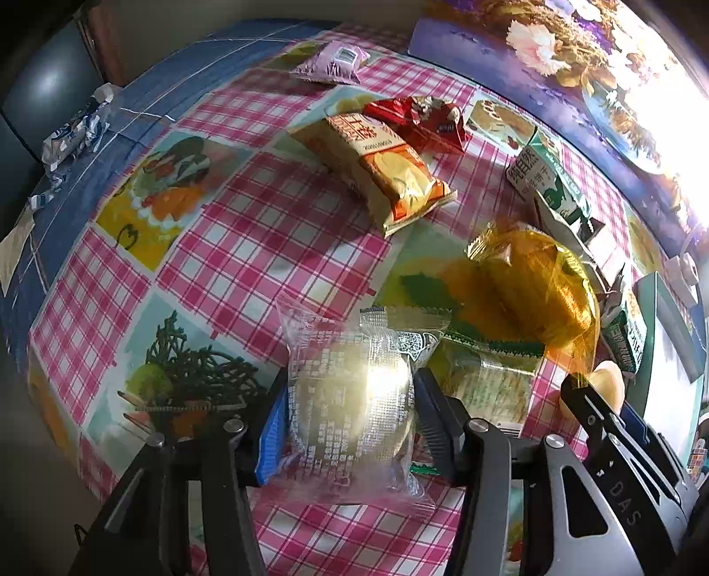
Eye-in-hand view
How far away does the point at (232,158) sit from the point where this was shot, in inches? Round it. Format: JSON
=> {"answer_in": 7}
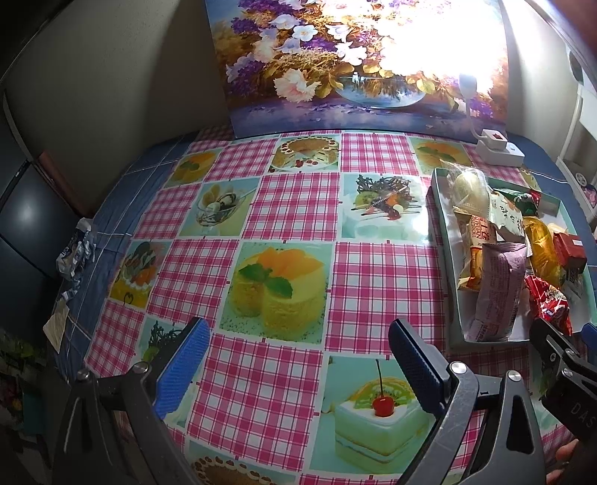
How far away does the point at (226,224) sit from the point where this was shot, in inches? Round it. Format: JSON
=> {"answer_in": 12}
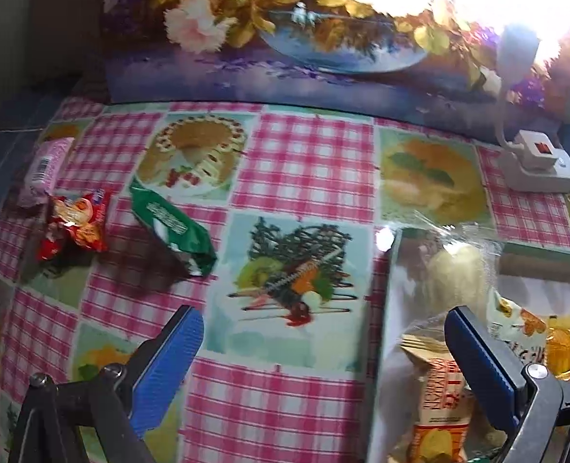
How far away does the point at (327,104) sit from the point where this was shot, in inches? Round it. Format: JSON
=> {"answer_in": 12}
